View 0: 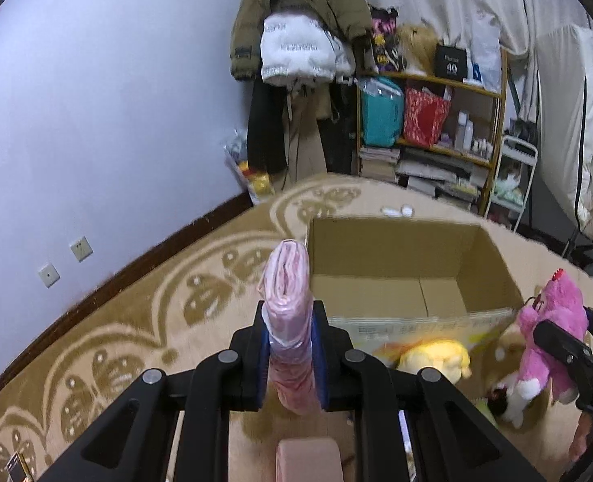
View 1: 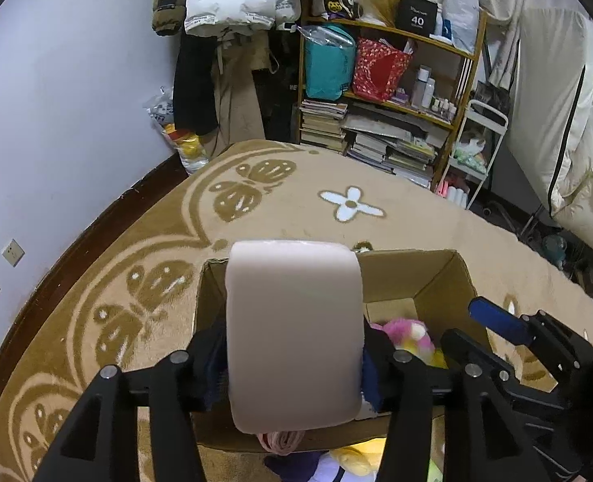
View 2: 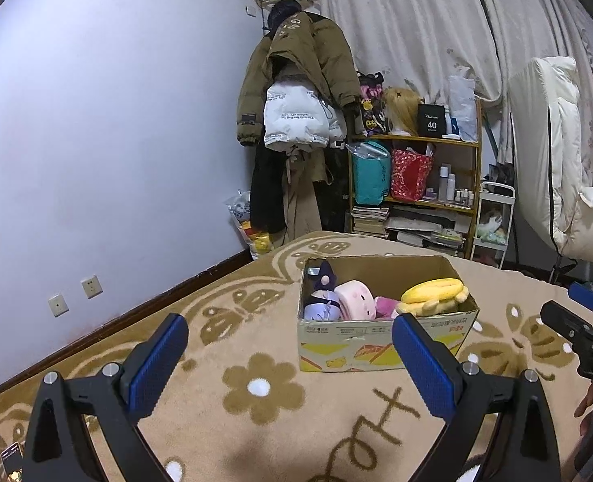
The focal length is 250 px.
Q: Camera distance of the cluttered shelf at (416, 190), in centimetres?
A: 113.7
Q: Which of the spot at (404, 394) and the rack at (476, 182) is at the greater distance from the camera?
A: rack at (476, 182)
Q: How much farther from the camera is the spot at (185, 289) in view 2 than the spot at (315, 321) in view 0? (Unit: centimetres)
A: 116.6
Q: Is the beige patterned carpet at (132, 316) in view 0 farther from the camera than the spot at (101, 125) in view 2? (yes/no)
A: No.
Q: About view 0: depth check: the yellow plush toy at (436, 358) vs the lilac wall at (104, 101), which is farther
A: lilac wall
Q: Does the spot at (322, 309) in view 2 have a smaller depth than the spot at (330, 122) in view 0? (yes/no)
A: Yes.
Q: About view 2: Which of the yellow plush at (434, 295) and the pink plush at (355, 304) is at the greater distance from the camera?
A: pink plush
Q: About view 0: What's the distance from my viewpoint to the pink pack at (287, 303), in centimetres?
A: 9.9
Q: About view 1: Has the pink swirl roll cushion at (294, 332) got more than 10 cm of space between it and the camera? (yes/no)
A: No.
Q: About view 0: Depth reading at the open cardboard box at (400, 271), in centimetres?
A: 34.6
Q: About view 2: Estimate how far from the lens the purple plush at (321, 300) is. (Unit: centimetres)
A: 34.1
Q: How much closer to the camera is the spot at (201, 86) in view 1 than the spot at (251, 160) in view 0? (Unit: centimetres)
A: 36.7
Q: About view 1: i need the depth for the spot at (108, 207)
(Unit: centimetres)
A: 91.7
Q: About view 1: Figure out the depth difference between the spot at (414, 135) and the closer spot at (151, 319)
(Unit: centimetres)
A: 70.5
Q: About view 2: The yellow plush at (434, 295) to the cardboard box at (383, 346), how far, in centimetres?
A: 9.4
